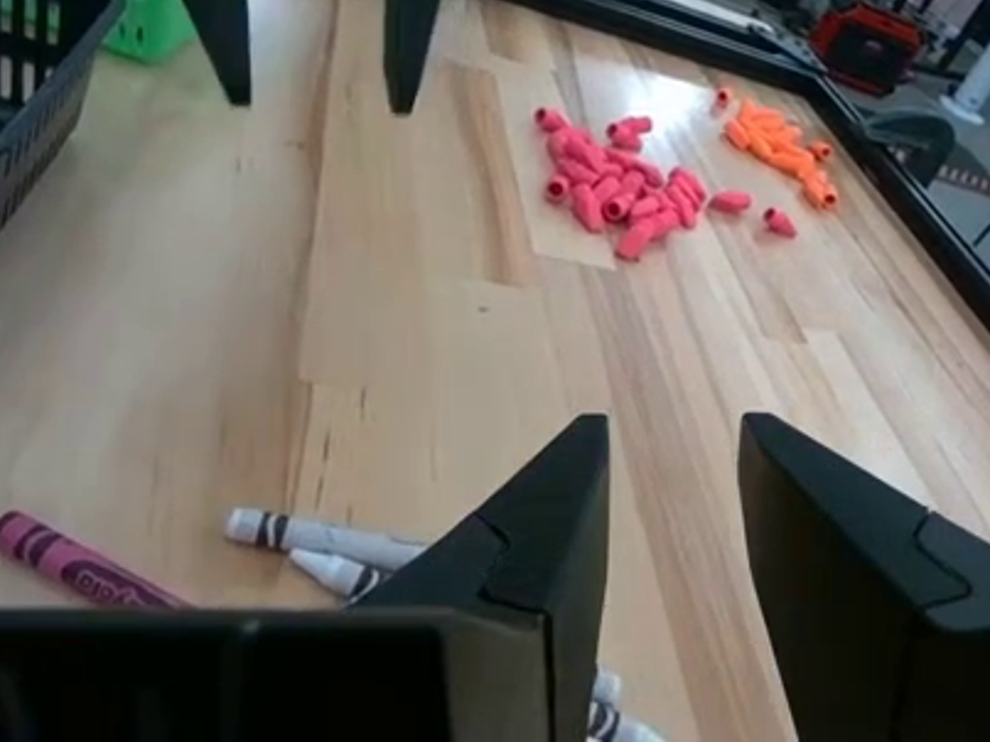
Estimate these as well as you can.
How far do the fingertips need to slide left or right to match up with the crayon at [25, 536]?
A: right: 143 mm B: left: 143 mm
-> B: left: 143 mm
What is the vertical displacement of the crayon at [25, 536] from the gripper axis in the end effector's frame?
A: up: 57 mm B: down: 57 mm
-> B: down: 57 mm
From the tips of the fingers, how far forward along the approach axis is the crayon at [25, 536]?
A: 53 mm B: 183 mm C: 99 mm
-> A: 53 mm
